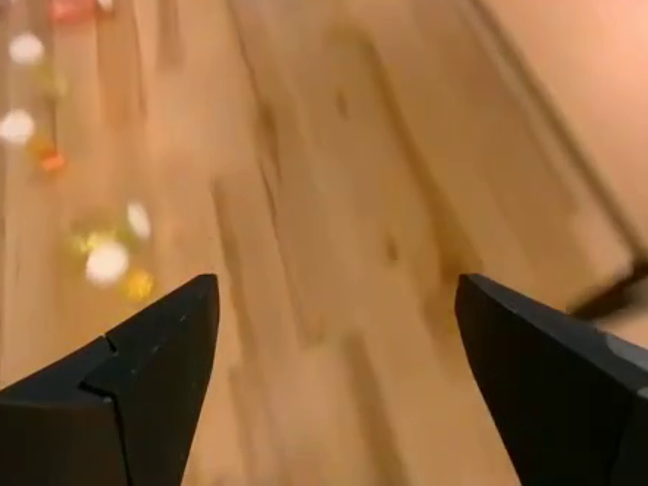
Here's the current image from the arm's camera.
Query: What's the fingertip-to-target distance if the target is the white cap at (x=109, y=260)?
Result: The distance from the fingertips to the white cap at (x=109, y=260) is 31.8 centimetres.
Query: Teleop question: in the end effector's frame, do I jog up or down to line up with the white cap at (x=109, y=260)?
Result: In the end effector's frame, pointing straight at the white cap at (x=109, y=260) requires the gripper to move down.
